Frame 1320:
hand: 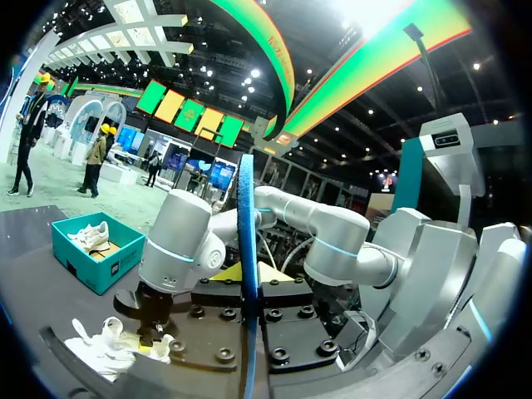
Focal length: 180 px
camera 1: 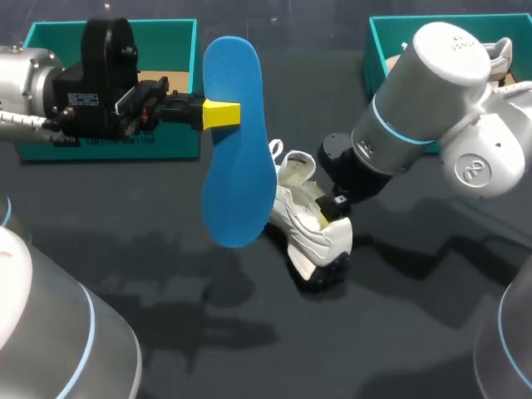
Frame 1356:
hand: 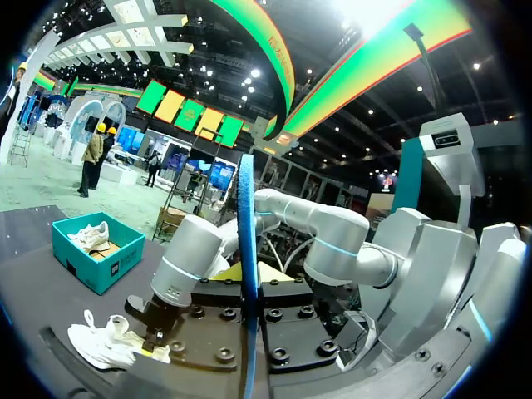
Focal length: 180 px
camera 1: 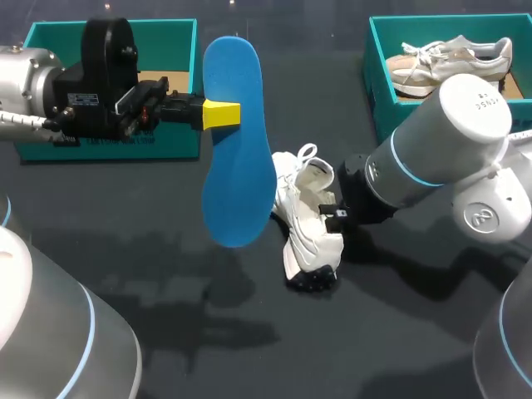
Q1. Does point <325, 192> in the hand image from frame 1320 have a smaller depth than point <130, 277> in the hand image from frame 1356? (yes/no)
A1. No.

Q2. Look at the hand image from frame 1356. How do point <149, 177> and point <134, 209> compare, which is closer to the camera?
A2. Point <134, 209>.

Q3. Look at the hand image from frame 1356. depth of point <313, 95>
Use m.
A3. Roughly 4.42 metres.

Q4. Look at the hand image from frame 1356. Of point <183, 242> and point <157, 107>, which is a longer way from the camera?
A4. Point <157, 107>.

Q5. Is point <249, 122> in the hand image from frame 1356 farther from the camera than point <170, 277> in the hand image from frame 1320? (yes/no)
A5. Yes.

